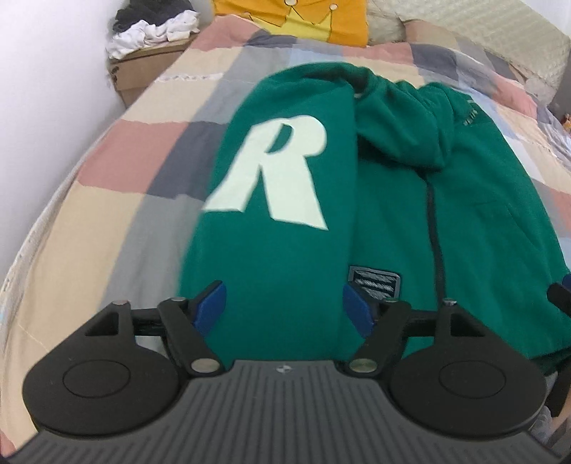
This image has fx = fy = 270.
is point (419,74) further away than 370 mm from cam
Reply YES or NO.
YES

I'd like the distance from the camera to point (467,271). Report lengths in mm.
261 mm

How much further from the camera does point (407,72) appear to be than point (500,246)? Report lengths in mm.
375 mm

